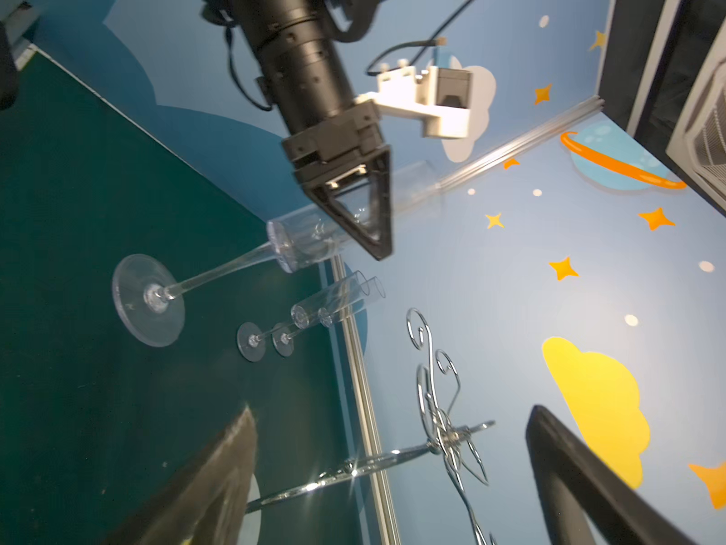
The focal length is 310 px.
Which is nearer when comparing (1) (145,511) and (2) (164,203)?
(1) (145,511)

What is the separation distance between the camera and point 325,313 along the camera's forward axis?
0.546 meters

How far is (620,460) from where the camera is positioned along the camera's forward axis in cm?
53.3

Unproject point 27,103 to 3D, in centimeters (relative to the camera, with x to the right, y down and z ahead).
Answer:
(-42.4, -20.1, 40.7)

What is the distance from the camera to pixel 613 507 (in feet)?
0.200

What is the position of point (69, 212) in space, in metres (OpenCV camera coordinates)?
(-0.362, -0.070, 0.403)

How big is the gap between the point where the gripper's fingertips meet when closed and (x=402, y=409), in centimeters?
70.5

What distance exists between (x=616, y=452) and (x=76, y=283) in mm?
851

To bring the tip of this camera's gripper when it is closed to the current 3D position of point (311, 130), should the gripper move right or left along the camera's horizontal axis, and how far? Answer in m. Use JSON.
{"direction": "left", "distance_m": 0.038}

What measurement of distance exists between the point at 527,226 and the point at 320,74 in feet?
2.385

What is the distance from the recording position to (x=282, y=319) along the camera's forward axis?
0.718m

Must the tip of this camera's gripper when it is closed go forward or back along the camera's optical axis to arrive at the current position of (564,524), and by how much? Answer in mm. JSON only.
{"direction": "back", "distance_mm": 18}

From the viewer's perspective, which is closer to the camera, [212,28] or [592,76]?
[212,28]

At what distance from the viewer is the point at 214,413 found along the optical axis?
1.563 feet

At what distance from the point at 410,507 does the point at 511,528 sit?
0.195 m

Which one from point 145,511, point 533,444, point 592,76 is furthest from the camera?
point 592,76

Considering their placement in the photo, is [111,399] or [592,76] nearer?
[111,399]

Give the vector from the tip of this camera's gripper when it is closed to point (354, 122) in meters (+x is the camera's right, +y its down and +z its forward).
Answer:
(-0.011, -0.137, 0.100)

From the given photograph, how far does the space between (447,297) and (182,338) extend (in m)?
0.581

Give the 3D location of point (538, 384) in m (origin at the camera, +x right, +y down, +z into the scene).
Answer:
(0.366, 0.217, 0.630)

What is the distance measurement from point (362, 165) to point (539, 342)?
2.058ft

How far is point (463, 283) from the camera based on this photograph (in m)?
0.787

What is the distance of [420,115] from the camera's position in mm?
226

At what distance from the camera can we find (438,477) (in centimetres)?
66.4

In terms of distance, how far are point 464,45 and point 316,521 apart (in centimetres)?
91.0

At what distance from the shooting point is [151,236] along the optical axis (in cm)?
49.4

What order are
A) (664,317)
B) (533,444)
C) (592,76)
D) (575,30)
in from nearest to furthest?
1. (533,444)
2. (664,317)
3. (575,30)
4. (592,76)
